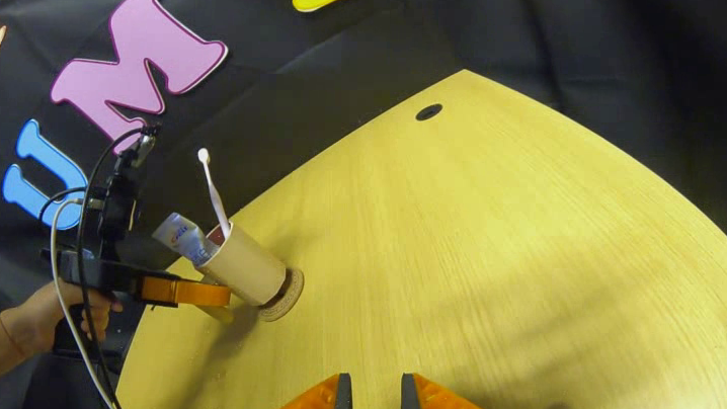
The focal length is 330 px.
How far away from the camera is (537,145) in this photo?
1.050ft

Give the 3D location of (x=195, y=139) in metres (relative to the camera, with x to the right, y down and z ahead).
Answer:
(-0.360, -0.169, 0.630)

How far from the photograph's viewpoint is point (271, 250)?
524 millimetres

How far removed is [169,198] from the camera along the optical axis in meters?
0.707

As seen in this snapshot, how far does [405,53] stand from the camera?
1.982 feet

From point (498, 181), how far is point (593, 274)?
6.31 inches

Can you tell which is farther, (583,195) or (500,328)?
(583,195)

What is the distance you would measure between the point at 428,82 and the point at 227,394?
2.403 feet

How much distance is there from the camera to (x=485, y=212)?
0.300 m

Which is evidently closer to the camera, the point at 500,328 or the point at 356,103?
the point at 500,328

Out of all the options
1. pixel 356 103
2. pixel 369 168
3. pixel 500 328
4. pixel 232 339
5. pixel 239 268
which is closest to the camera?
pixel 500 328

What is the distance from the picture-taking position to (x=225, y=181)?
72.3 cm

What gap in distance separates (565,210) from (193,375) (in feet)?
1.812

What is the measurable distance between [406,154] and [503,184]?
0.662ft

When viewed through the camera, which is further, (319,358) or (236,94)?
(236,94)

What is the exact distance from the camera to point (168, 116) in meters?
0.576

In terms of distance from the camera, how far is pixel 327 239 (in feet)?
1.451

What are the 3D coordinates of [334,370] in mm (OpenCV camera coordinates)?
(-26, 172, 263)

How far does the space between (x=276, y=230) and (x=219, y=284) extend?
215 millimetres

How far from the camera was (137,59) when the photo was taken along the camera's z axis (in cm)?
47.1

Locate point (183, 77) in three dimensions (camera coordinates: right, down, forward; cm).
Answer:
(-35.1, -29.7, 53.3)

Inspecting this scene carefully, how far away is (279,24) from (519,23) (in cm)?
45.9

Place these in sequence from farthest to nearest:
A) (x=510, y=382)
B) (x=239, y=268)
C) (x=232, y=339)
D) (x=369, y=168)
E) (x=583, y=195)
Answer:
1. (x=369, y=168)
2. (x=232, y=339)
3. (x=239, y=268)
4. (x=583, y=195)
5. (x=510, y=382)
